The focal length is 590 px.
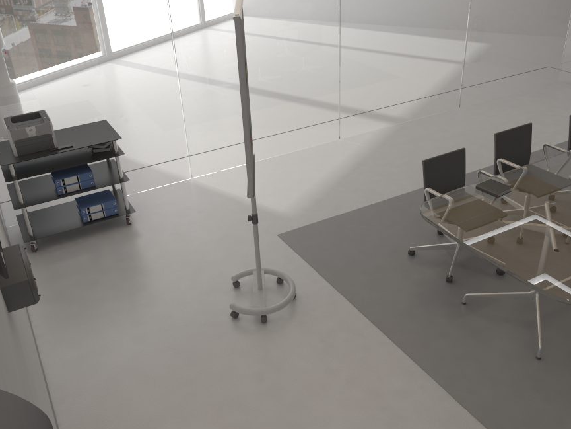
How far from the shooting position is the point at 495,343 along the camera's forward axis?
12.6ft

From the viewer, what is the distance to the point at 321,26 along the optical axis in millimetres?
6230

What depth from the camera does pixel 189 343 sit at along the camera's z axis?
3.95 m

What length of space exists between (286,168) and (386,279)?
223 centimetres

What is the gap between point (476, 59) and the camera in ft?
24.7

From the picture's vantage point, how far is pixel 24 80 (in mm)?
5007

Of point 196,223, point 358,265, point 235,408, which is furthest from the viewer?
point 196,223

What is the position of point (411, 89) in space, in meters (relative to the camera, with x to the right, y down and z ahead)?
(1.54, -1.53, 7.20)

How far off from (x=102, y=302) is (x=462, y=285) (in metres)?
2.70

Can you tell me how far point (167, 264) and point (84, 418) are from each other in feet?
5.27

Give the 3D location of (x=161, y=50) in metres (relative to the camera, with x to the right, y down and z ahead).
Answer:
(-1.17, -1.54, 5.49)

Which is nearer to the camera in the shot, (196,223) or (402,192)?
(196,223)

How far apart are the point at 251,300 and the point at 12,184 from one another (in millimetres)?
2552

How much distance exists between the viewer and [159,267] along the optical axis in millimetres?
4772

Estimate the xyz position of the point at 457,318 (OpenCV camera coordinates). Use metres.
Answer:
(1.18, 0.72, 4.07)

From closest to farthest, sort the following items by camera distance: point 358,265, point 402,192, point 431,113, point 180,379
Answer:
point 180,379 < point 358,265 < point 402,192 < point 431,113

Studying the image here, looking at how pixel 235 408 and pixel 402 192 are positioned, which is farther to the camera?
pixel 402 192

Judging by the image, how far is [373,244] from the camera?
4926 mm

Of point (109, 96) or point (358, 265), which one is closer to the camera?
point (358, 265)

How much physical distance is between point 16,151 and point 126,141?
1.18 metres

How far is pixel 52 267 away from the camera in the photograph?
4835mm

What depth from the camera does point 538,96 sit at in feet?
26.2

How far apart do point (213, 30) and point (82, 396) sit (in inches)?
142
